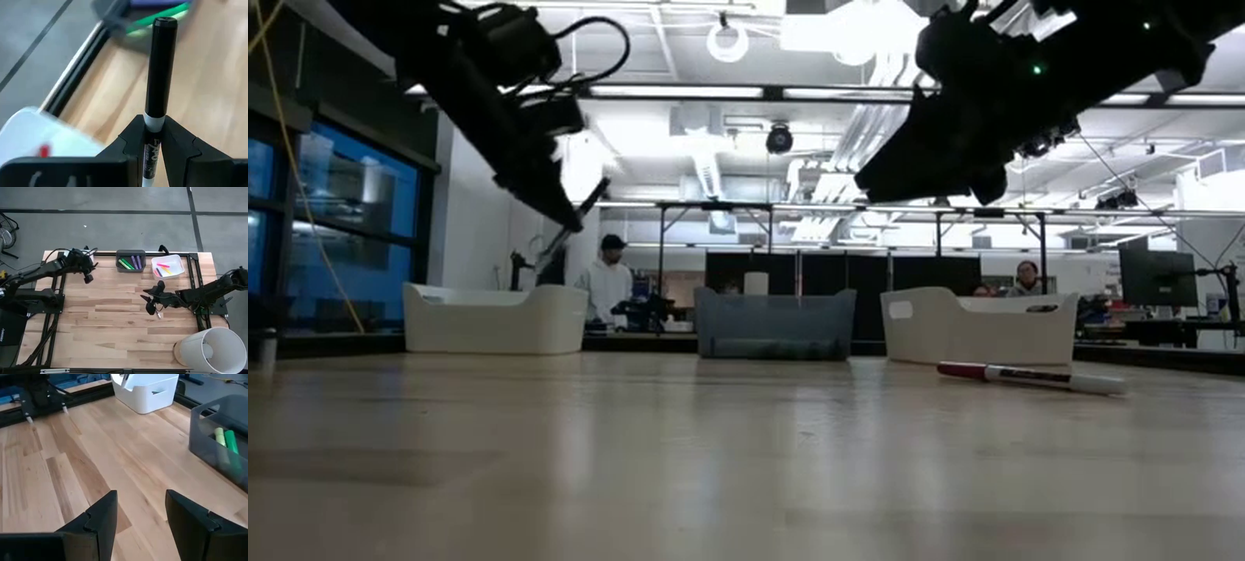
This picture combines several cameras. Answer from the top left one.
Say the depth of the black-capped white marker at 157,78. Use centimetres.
7.7 centimetres

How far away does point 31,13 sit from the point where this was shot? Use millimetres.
1897 millimetres

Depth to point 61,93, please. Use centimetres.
28.7 centimetres

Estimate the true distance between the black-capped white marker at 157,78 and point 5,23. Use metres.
2.374 metres

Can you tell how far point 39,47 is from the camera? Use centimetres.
164.5 centimetres

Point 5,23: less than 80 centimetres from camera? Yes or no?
no

